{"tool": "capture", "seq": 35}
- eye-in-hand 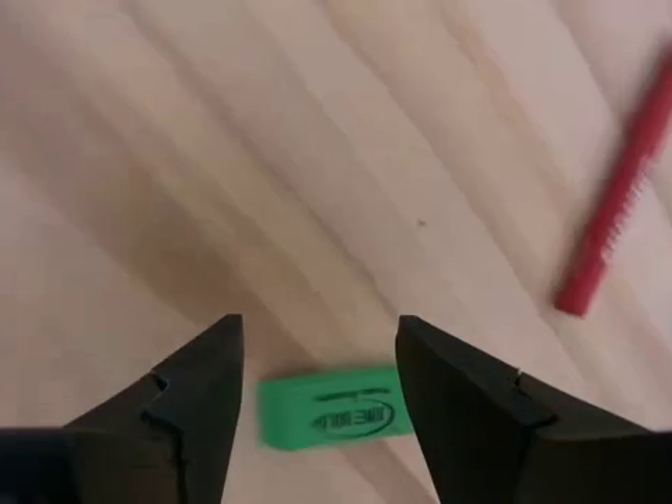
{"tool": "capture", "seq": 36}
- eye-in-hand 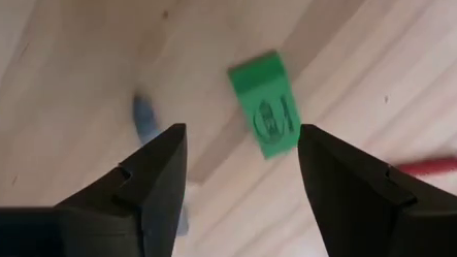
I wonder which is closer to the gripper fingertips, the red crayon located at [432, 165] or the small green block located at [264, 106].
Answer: the small green block
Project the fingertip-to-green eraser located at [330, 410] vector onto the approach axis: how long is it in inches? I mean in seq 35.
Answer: approximately 0.3 in
